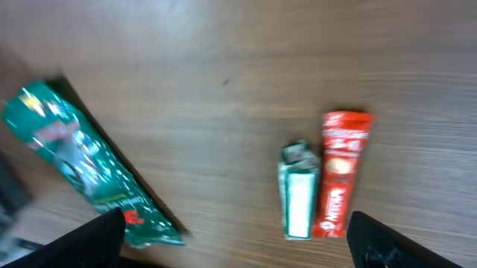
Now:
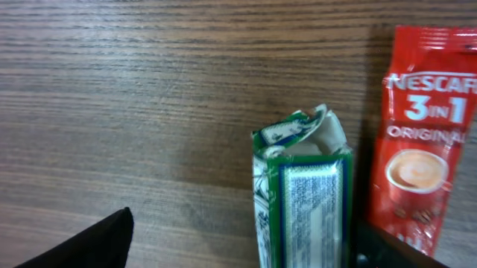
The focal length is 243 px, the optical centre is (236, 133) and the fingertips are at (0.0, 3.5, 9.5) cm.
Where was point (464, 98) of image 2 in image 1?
[359, 140]
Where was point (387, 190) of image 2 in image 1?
[327, 172]
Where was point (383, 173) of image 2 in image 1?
[325, 166]
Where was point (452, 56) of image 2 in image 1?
[353, 123]
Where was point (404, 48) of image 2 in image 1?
[331, 120]
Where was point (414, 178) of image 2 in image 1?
[338, 168]
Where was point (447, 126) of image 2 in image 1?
[352, 151]
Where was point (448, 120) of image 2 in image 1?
[352, 148]
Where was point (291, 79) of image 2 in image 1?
[284, 126]
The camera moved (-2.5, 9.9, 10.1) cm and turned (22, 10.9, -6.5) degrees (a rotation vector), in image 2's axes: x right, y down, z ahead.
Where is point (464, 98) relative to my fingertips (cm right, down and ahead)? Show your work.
Match in image 1: (359, 140)
Lens distortion: small
Without the rotation = (359, 140) rotated by (-22, -10.9, 6.5) degrees = (307, 247)
Disparity in x = 307 - 464 = -157 px
Pixels from centre = 307 - 236 = 71 px
Depth = (focal length * move right - pixels from centre * move ahead) / disparity = (243 * (-2.5) - 71 * 10.1) / (-157) = (-607.5 - 717.1) / (-157) = -1324.6 / (-157) = 8.4 cm
Right of the camera = (x - centre x) * depth / focal length = (464 - 236) * 8.4 / 243 = 7.9 cm
Down from the camera = (y - centre y) * depth / focal length = (98 - 133) * 8.4 / 243 = -1.2 cm
Offset = (right, down, depth) - fingertips = (7.9, -1.2, 8.4) - (0.0, 3.5, 9.5) = (7.9, -4.7, -1.1) cm
Between the fingers? no
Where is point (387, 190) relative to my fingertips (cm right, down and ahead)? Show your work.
Match in image 1: (327, 172)
Lens distortion: small
Without the rotation = (327, 172) rotated by (-22, -10.9, 6.5) degrees = (276, 284)
Disparity in x = 276 - 387 = -111 px
Pixels from centre = 276 - 236 = 40 px
Depth = (focal length * move right - pixels from centre * move ahead) / disparity = (243 * (-2.5) - 40 * 10.1) / (-111) = (-607.5 - 404) / (-111) = -1011.5 / (-111) = 9.1 cm
Right of the camera ~ 5.8 cm
Down from the camera ~ 2.2 cm
Offset = (right, down, depth) - fingertips = (5.8, 2.2, 9.1) - (0.0, 3.5, 9.5) = (5.8, -1.3, -0.4) cm
Between the fingers? no
